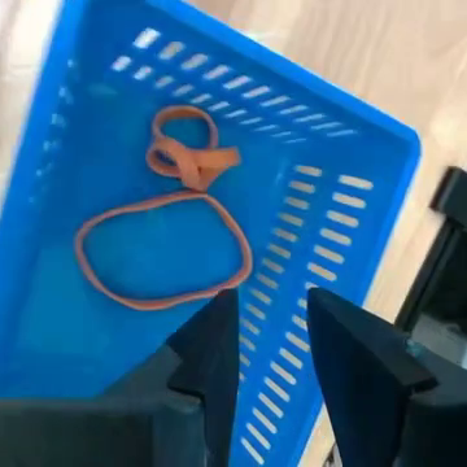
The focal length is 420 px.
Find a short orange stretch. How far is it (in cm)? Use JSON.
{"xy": [197, 166], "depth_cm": 15.3}
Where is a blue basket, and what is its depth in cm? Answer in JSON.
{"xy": [143, 57], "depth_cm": 11.8}
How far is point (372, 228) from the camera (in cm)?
14.3
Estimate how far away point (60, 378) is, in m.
0.159
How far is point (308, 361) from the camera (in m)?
0.154
